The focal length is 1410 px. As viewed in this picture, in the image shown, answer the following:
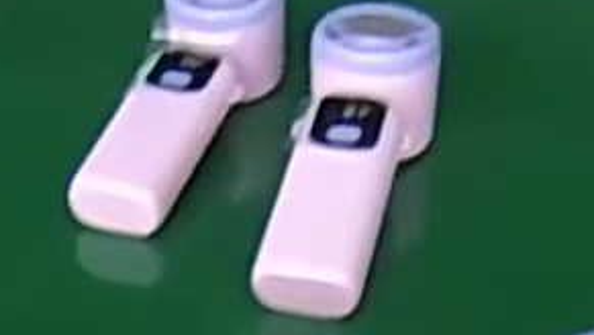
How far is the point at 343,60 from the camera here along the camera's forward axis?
0.632 meters

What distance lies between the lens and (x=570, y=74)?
878mm

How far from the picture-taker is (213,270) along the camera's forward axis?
66.2 centimetres

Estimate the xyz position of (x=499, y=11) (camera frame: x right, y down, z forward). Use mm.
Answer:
(124, -96, 890)

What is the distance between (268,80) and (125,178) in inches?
4.43

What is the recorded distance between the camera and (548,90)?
885 mm

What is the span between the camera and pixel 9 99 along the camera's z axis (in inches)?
52.24

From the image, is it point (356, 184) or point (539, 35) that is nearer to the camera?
point (356, 184)

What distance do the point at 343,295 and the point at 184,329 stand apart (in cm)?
13.8

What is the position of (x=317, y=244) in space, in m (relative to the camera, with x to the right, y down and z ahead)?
(0.008, 0.030, 0.554)

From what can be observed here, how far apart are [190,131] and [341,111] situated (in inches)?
2.72

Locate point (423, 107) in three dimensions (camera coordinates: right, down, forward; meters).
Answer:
(0.055, -0.026, 0.628)

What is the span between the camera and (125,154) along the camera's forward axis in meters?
0.605

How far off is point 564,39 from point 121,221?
1.256 ft

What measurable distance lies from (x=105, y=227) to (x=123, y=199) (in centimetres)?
1.5

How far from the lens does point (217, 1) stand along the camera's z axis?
674 millimetres

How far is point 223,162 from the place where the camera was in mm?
678

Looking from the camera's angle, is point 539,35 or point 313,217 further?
point 539,35

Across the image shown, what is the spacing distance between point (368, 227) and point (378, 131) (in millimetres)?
48

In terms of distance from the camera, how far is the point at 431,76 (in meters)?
0.629
